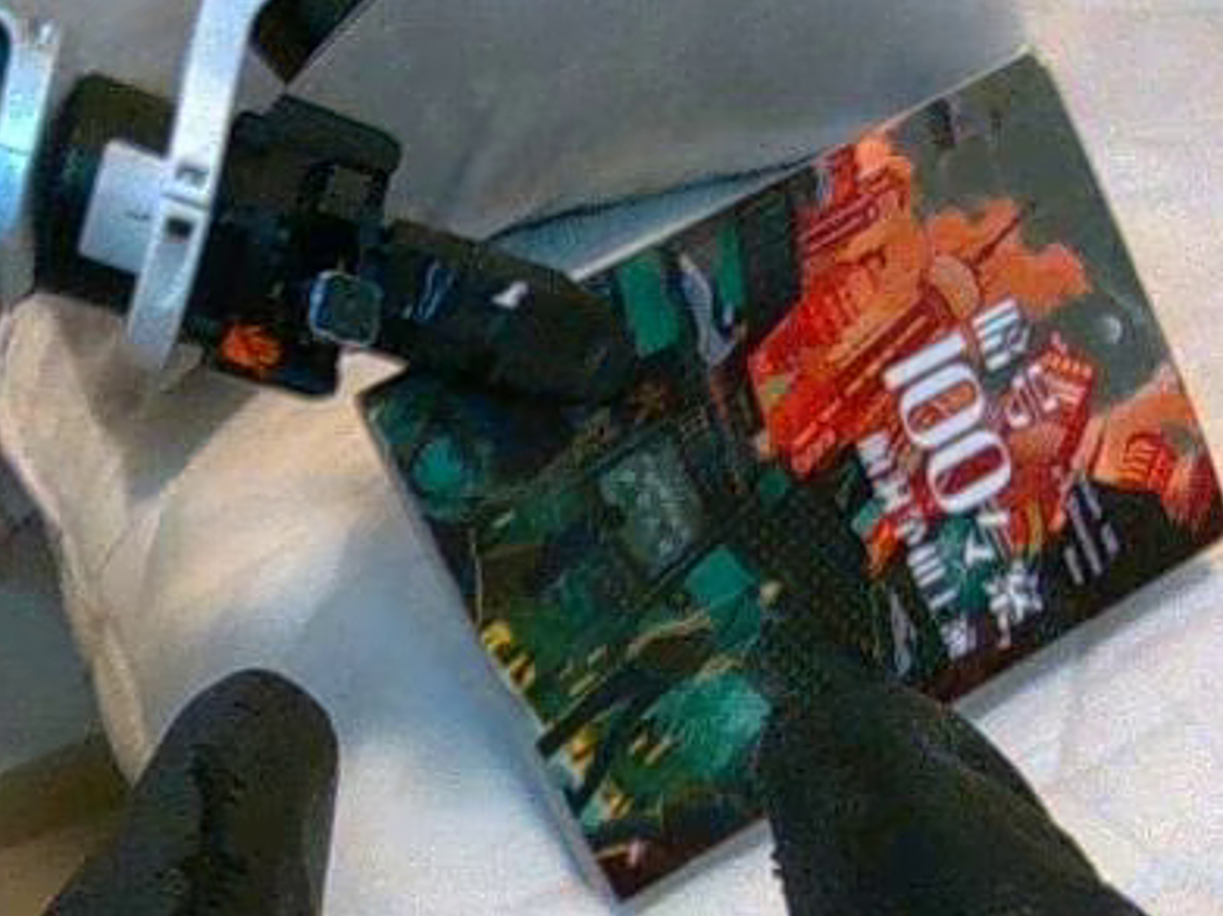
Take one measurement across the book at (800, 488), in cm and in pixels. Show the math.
True size ≈ 19.4 cm
Edges: (487, 649), (1149, 310)
Apparent size = √((1149 - 487)² + (649 - 310)²) = 744 px
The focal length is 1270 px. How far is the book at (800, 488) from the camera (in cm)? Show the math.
Depth = focal length × true size / apparent size = 1270 × 19.4 / 744 = 33.1 cm
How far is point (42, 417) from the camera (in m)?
0.532
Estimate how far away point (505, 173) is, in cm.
46.0
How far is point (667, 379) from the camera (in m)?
0.309
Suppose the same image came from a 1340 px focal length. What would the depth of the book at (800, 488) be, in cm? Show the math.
Depth = focal length × true size / apparent size = 1340 × 19.4 / 744 = 34.9 cm
